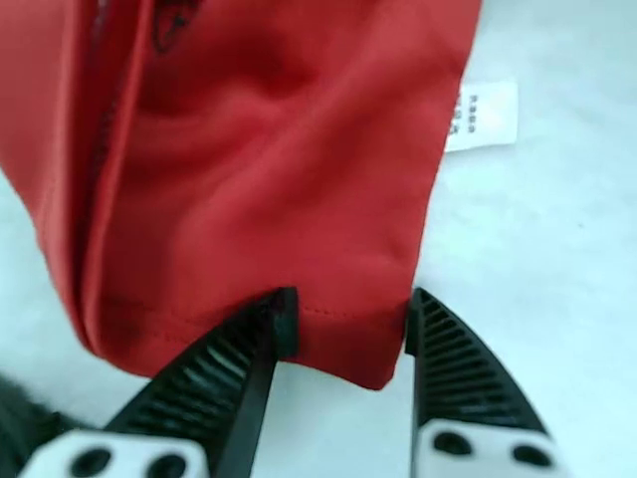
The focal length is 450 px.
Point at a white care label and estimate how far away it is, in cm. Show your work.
Location: (482, 118)
Opposite edges: (453, 117), (518, 117)
Apparent size = 518 − 453 = 65 px
Real size ≈ 1.4 cm
Distance = focal length × real size / apparent size = 450 × 1.4 / 65 = 9.7 cm
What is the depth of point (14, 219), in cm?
12.2
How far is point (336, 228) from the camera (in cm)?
11.4
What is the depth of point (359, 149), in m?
0.106
